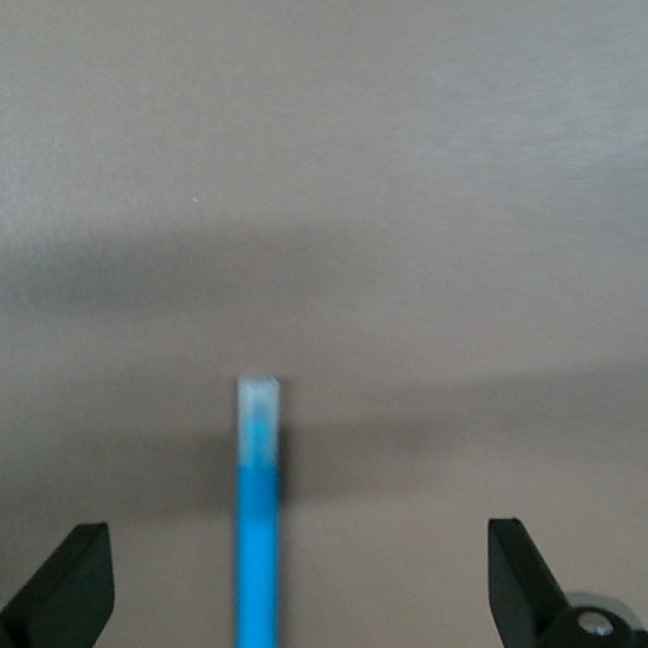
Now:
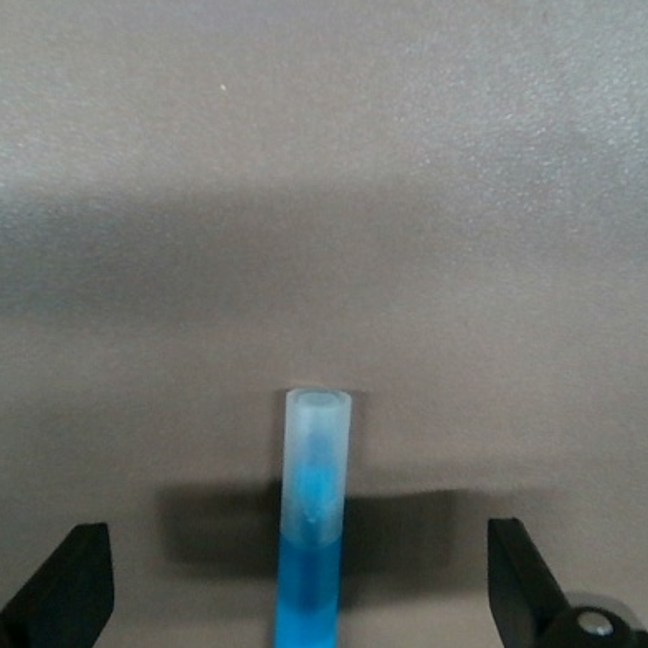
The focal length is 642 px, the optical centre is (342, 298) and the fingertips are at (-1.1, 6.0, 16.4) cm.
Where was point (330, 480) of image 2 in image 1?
[266, 430]
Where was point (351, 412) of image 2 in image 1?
[279, 391]
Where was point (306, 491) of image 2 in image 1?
[253, 439]
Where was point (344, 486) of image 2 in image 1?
[276, 435]
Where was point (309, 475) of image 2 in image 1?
[255, 429]
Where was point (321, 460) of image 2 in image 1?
[261, 420]
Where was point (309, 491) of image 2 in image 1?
[254, 437]
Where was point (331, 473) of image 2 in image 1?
[268, 429]
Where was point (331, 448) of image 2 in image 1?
[267, 413]
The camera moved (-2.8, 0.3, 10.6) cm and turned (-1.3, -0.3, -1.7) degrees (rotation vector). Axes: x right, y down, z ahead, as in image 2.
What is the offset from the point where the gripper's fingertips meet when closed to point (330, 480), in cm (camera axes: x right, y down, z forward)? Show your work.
Match in image 1: (266, 430)
Lens distortion: small
Corrected for the turn = (266, 430) rotated by (1.3, 0.3, 1.7) degrees = (266, 413)
Shift in y = 413 - 480 = -67 px
Pixels from centre = 413 - 298 = 115 px
Depth = (focal length * move down - pixels from centre * move ahead) / shift = (642 * 0.3 - 115 * 10.6) / (-67) = (192.6 - 1219) / (-67) = -1026.4 / (-67) = 15.3 cm
Right of the camera = (x - centre x) * depth / focal length = (330 - 342) * 15.3 / 642 = -0.3 cm
Down from the camera = (y - centre y) * depth / focal length = (480 - 298) * 15.3 / 642 = 4.3 cm
From the fingertips = (right, down, depth) - fingertips = (-0.3, 4.3, 15.3) - (-1.1, 6.0, 16.4) = (0.8, -1.7, -1.1) cm
Between the fingers? maybe
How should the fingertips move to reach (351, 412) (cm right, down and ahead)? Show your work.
Match in image 1: (279, 391)
Lens distortion: small
Corrected for the turn = (279, 391) rotated by (1.3, 0.3, 1.7) degrees = (280, 374)
Shift in x = 280 - 351 = -71 px
Pixels from centre = 280 - 342 = -62 px
Depth = (focal length * move right - pixels from centre * move ahead) / shift = (642 * (-2.8) - (-62) * 10.6) / (-71) = (-1797.6 - (-657.2)) / (-71) = -1140.4 / (-71) = 16.1 cm
Right of the camera = (x - centre x) * depth / focal length = (351 - 342) * 16.1 / 642 = 0.2 cm
Down from the camera = (y - centre y) * depth / focal length = (412 - 298) * 16.1 / 642 = 2.9 cm
From the fingertips = (right, down, depth) - fingertips = (0.2, 2.9, 16.1) - (-1.1, 6.0, 16.4) = (1.3, -3.1, -0.3) cm
Between the fingers? no
